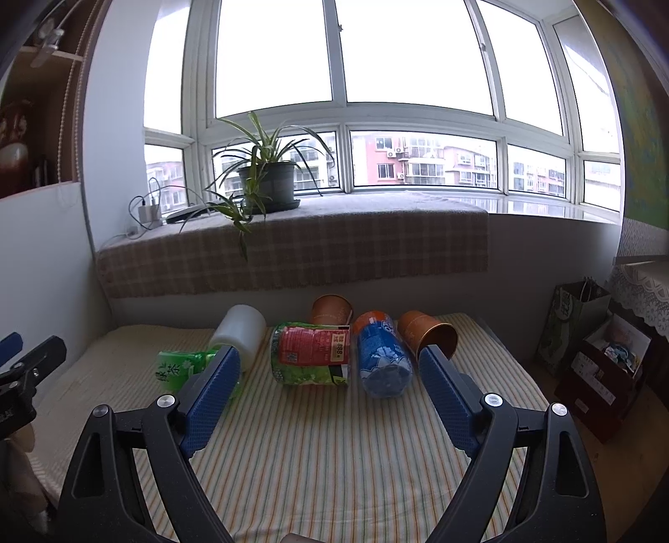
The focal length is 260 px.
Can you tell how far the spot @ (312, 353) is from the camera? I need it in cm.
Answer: Around 29.1 centimetres.
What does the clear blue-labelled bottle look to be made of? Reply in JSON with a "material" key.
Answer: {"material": "plastic"}
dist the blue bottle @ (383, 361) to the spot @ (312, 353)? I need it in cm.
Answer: Around 8.2 centimetres.
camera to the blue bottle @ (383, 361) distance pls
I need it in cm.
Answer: Around 27.5 centimetres.
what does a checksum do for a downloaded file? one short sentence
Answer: It lets you check that the file wasn't corrupted or changed in transit.
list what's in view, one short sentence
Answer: There's a potted plant on a windowsill, a striped cloth with a blue-labelled bottle, a red and green container, a green item, a white cylinder and brown cups on it, a box and bag on the right, and black gripper fingers with blue pads.
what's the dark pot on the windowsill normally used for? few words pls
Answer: holding a growing plant
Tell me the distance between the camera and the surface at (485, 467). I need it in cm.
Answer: Around 4.2 centimetres.
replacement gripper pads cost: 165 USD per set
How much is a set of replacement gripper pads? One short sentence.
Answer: A set of replacement gripper pads costs 165 USD.
